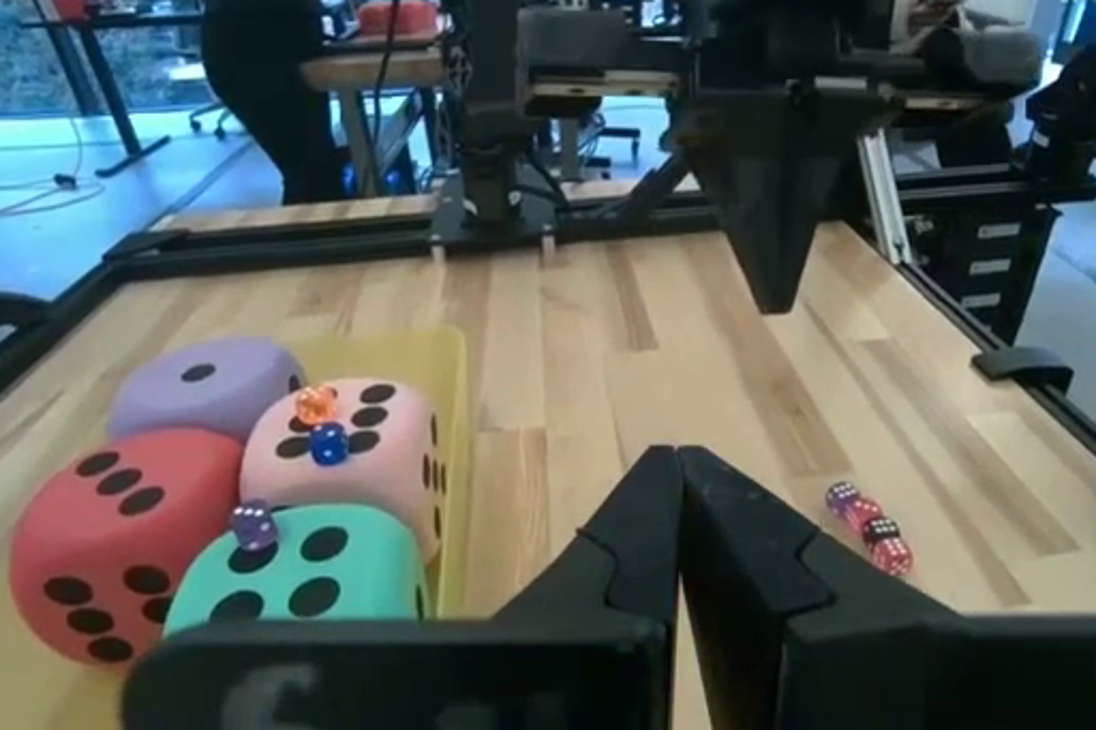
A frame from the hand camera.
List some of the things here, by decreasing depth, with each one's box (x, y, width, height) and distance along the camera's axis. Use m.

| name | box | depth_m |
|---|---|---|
| small purple die | [824, 482, 37, 34] | 0.370 |
| purple foam die | [109, 336, 197, 107] | 0.357 |
| small orange die | [295, 385, 41, 41] | 0.328 |
| pink foam die | [240, 379, 207, 182] | 0.308 |
| small blue die | [310, 422, 39, 45] | 0.302 |
| small purple die | [231, 499, 47, 53] | 0.255 |
| teal foam die | [165, 505, 263, 131] | 0.252 |

